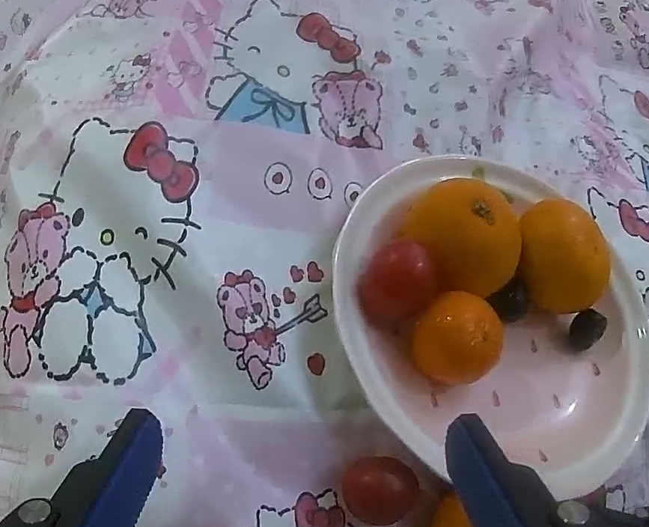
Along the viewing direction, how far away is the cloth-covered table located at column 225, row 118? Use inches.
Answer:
9.5 inches or so.
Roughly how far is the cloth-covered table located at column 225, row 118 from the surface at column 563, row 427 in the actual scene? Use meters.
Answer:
About 0.247 meters.
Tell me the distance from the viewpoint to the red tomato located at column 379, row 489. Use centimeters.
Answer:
Somewhere near 16.9 centimeters.
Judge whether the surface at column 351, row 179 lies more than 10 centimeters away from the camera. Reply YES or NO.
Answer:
YES
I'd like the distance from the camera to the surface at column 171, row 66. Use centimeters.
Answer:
That's 24.4 centimeters.
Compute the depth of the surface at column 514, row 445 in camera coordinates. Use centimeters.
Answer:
It's roughly 20.1 centimeters from the lens.
